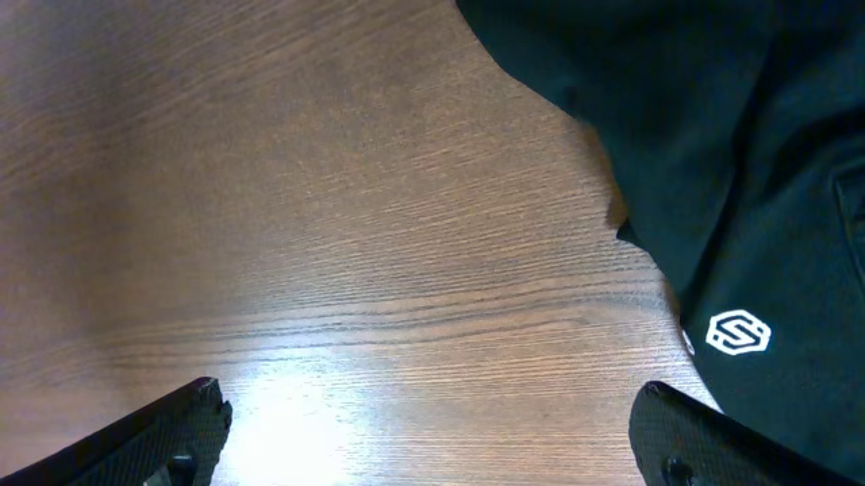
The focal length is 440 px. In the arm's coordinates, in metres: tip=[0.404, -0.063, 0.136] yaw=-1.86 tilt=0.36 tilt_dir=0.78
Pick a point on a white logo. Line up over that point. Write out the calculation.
White logo: at (739, 332)
Spot straight below the gripper: (516, 241)
Gap right in the picture ~ 0.099 m
Gap up in the picture ~ -0.027 m
Picture right, in the arm's axes = (cos(yaw), sin(yaw)) = (cos(-1.86), sin(-1.86)) = (-0.285, -0.958)
Picture up, in the arm's axes = (-sin(yaw), cos(yaw)) = (0.958, -0.285)
Move = gap right * picture right + gap up * picture up = 0.099 * (-0.285, -0.958) + (-0.027) * (0.958, -0.285) = (-0.054, -0.087) m
Goal = tip + move = (0.404, -0.063) + (-0.054, -0.087) = (0.350, -0.150) m
Distance to move = sqrt((-0.054)**2 + (-0.087)**2) = 0.102 m
Already lined up (within 0.02 m)? 0.102 >= 0.02, so no
